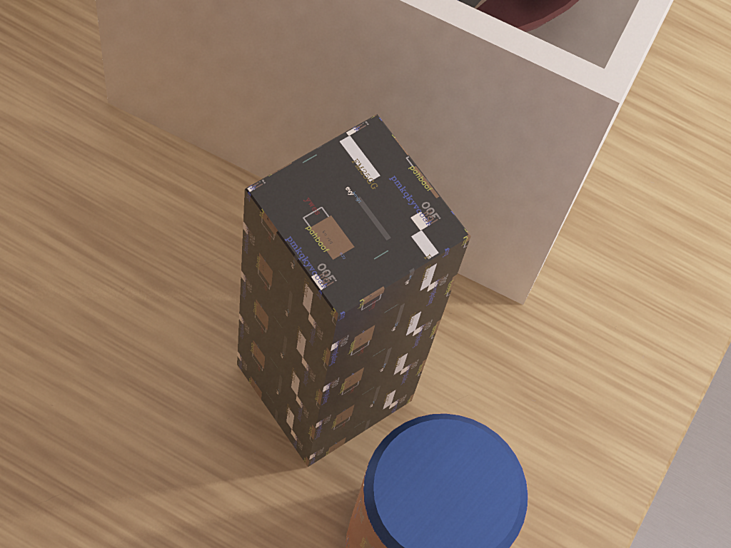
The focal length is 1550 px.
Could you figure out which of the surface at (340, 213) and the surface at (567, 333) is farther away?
the surface at (567, 333)
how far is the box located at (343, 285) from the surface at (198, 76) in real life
22.5cm
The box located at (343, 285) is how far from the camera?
61.8cm
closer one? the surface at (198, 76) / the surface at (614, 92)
the surface at (614, 92)
